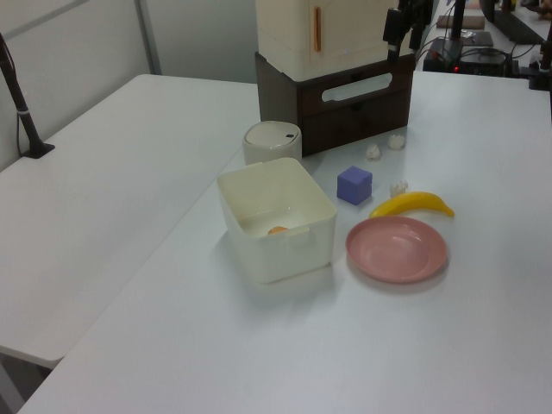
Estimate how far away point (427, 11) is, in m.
1.051
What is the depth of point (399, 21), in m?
0.966
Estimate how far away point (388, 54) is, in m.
1.021
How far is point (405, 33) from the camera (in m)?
0.997
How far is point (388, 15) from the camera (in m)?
0.969
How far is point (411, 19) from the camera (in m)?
0.990
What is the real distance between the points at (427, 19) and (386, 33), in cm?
13.2
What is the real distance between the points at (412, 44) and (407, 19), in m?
0.104
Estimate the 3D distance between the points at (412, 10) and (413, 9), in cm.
0.4
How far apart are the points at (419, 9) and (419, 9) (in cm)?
0.2
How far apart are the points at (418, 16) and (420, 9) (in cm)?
1.9
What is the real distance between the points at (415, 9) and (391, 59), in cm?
10.0
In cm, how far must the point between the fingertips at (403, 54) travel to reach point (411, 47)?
4.4
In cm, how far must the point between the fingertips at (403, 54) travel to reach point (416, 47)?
4.4
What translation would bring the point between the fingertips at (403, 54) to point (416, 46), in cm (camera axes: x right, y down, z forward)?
3.2, -2.4, 2.1
